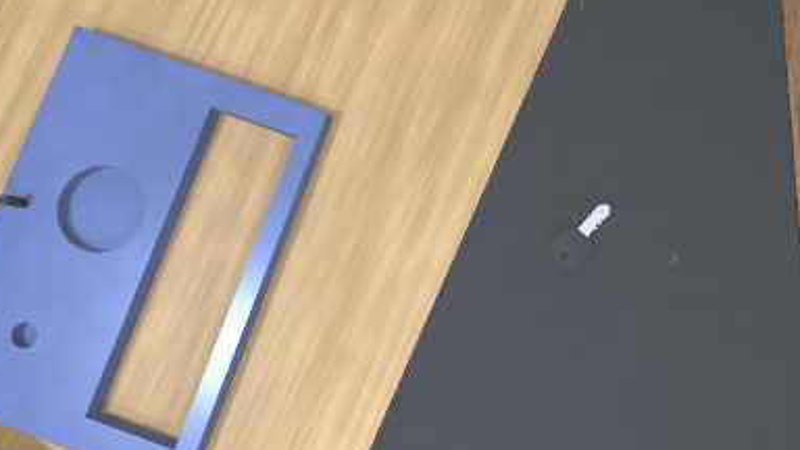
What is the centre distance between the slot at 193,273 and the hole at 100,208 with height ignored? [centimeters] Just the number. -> 6.0
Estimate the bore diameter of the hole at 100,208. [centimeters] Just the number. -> 4.6
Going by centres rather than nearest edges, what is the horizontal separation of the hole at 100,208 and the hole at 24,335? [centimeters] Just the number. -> 7.4
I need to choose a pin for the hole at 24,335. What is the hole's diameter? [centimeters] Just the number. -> 1.3
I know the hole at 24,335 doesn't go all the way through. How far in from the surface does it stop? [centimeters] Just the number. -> 0.9
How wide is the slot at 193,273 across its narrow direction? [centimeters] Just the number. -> 4.9
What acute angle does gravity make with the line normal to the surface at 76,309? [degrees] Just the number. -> 0
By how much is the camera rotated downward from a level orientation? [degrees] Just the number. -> 83
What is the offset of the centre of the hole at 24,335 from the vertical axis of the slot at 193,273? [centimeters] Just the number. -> 9.0
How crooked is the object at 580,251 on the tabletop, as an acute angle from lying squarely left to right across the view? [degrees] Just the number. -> 47
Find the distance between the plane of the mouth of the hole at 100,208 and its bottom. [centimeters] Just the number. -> 1.0
